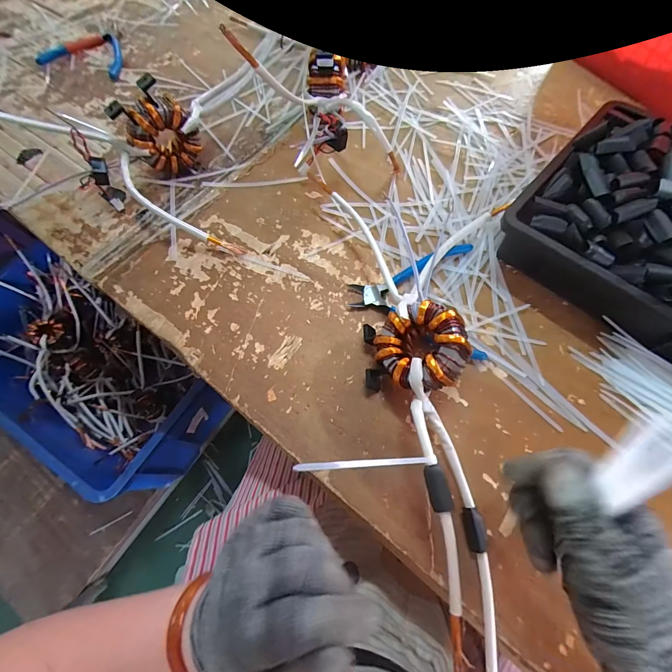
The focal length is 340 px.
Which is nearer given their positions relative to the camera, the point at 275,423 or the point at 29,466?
the point at 275,423

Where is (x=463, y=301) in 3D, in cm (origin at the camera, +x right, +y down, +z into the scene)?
(13.7, -3.7, 36.5)

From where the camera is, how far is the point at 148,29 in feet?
1.959

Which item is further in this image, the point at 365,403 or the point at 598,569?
the point at 365,403

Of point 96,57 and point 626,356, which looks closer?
point 626,356

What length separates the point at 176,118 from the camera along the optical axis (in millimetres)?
396

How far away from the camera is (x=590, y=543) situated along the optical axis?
0.605ft

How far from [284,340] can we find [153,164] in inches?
11.09

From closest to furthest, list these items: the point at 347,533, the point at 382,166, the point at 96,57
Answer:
the point at 347,533 < the point at 382,166 < the point at 96,57

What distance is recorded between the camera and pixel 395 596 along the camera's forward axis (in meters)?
0.381

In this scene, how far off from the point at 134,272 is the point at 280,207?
18.7 centimetres

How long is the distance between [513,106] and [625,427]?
44.1 cm

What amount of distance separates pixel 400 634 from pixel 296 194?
50.9cm

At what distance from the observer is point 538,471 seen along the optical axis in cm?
20.9

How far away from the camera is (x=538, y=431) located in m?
0.311

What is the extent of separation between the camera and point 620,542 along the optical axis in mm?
181

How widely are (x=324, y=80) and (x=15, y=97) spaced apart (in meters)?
0.490

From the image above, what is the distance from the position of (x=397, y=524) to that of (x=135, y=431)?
2.652ft

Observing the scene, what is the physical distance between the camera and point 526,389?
1.072ft

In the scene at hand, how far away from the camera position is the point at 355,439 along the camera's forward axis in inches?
12.41

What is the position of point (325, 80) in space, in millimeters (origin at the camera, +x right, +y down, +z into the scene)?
(-13, -319, 426)

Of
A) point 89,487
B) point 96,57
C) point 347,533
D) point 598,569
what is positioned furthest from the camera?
point 89,487

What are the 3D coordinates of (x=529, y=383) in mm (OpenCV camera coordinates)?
(187, 46, 329)
